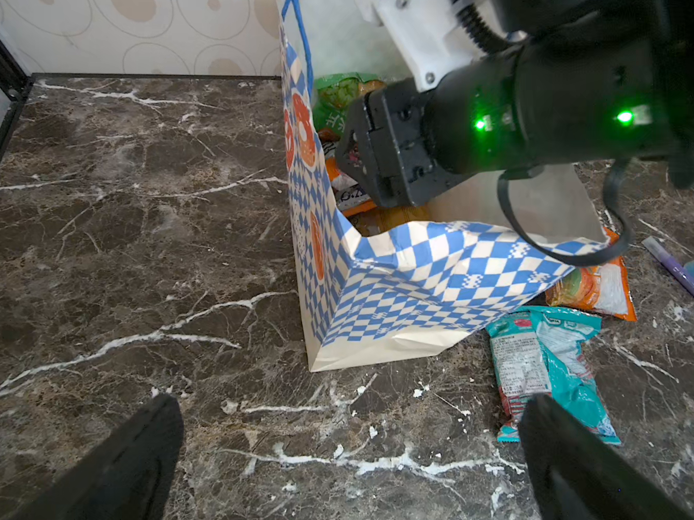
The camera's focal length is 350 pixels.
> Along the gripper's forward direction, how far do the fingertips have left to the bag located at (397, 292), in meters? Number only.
0.104
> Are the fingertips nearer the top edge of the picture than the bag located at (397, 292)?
no
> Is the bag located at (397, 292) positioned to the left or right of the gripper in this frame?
right
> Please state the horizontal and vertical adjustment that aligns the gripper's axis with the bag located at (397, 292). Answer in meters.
right 0.028, down 0.044
